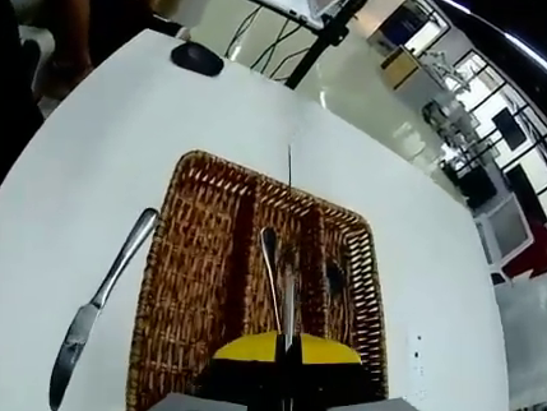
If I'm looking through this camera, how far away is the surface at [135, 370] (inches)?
The camera is 5.6 inches from the surface at [135, 370].
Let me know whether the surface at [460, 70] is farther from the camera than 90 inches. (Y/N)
Y
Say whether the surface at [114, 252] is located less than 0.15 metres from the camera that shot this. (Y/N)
N
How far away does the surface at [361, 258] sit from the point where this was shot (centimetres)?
33.4 centimetres.
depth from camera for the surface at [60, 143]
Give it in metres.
0.236 metres, roughly.
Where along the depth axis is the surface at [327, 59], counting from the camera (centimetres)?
The surface at [327, 59] sits about 340.7 centimetres away.
